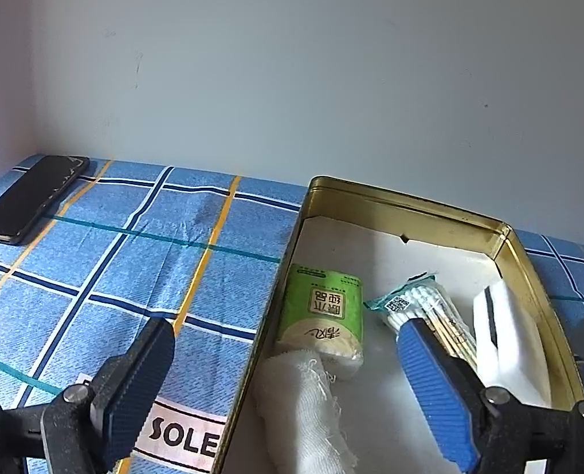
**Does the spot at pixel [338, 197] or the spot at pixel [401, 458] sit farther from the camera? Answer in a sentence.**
It would be the spot at pixel [338, 197].

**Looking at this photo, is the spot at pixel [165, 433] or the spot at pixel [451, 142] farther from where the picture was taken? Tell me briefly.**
Looks like the spot at pixel [451, 142].

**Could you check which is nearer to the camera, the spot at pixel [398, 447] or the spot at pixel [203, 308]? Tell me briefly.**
The spot at pixel [398, 447].

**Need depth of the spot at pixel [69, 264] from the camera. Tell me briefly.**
Estimated at 238mm.

